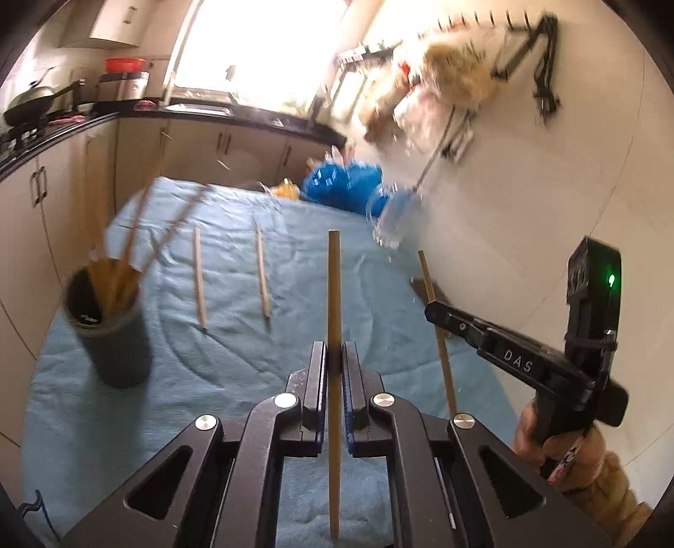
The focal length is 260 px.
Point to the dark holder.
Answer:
(107, 333)

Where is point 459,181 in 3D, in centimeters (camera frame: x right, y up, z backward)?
(37.2, 30.0, -66.9)

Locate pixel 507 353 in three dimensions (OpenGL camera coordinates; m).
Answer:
(0.109, -0.045, -0.133)

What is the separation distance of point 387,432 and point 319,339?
0.905 feet

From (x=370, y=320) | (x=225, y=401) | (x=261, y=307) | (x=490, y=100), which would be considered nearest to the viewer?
(x=225, y=401)

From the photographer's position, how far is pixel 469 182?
0.634 metres

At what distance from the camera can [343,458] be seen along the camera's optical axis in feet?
0.717

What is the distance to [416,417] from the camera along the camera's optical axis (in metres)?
0.068

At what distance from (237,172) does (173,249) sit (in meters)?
1.231

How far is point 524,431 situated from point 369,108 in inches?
49.08

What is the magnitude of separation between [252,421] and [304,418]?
0.055 ft

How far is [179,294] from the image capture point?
0.296m

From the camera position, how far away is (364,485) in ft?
0.655

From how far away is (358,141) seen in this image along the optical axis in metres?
1.269

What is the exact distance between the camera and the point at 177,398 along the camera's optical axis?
0.201 meters

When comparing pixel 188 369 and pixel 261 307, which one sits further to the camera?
pixel 261 307

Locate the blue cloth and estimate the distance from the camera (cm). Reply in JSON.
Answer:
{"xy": [236, 371], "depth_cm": 25.5}

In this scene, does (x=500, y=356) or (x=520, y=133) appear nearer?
(x=500, y=356)

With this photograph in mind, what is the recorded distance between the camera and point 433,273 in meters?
0.754
